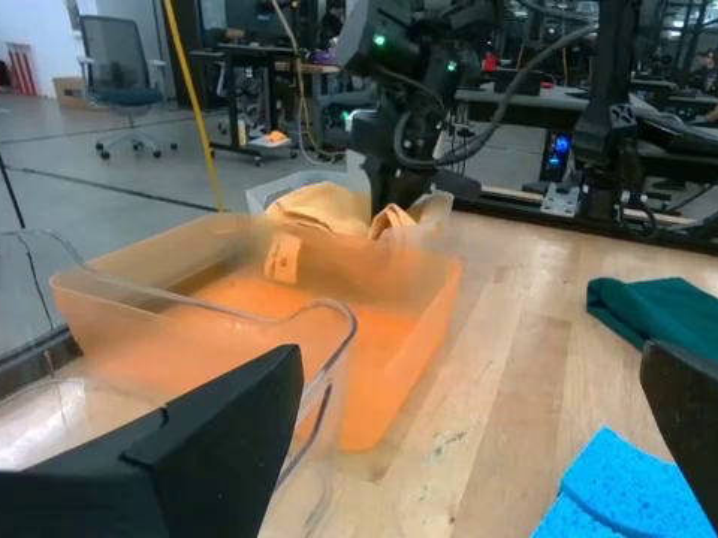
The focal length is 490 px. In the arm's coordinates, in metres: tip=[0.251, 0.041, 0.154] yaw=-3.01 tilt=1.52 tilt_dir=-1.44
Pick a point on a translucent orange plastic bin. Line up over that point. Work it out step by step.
Translucent orange plastic bin: pixel (241, 322)
Where the gripper would land: below the picture
Gap right in the picture ≈ -0.108 m
Gap up in the picture ≈ 0.150 m
Picture right, in the arm's axes = (cos(yaw), sin(yaw)) = (cos(-3.01), sin(-3.01)) = (-0.991, -0.131)
Picture up, in the arm's axes = (-sin(yaw), cos(yaw)) = (0.131, -0.991)
Move = gap right · picture right + gap up · picture up = -0.108 · (-0.991, -0.131) + 0.150 · (0.131, -0.991) = (0.127, -0.135) m
Goal = tip + move = (0.251, 0.041) + (0.127, -0.135) = (0.378, -0.094) m
Length of the move = √(0.127² + (-0.135)²) = 0.185 m
Lined up already (within 0.02 m)? 0.185 ≥ 0.02, so no
